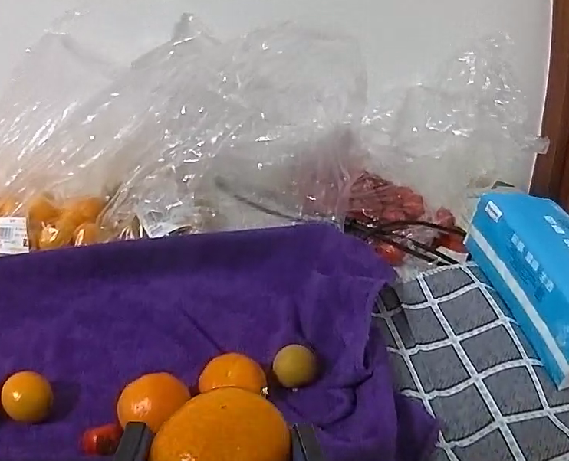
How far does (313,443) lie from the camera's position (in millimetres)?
99

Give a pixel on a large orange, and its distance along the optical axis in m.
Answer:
[218,459], 0.092 m

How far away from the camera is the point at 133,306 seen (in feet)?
1.146

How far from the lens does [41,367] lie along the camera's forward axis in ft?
0.971

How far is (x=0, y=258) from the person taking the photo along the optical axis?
0.360 meters

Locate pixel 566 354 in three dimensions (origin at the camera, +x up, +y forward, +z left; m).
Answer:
(-0.071, 0.265, -0.189)

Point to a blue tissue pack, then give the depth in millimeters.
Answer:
[555, 286], 281 millimeters

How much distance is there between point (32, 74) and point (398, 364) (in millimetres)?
384

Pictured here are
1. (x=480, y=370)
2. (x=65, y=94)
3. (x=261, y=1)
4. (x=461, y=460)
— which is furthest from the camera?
(x=261, y=1)

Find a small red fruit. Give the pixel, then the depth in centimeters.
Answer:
(99, 436), 22.7 centimeters

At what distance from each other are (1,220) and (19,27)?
21.0 cm

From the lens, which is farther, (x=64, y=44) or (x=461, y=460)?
(x=64, y=44)

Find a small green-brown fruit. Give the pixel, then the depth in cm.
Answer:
[293, 365], 27.8 cm

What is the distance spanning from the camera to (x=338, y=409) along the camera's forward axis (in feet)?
0.866

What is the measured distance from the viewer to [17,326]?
0.333 metres

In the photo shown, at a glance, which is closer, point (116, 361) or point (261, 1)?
point (116, 361)

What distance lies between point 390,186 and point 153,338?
26.7 cm

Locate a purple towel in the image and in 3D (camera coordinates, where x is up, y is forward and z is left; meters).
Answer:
[134, 302], at (-0.055, 0.353, 0.117)

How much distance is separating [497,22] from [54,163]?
515 mm

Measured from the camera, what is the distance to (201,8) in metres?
0.443

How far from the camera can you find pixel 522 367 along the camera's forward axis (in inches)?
11.11

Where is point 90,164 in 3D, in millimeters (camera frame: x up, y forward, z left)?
(69, 425, 183)
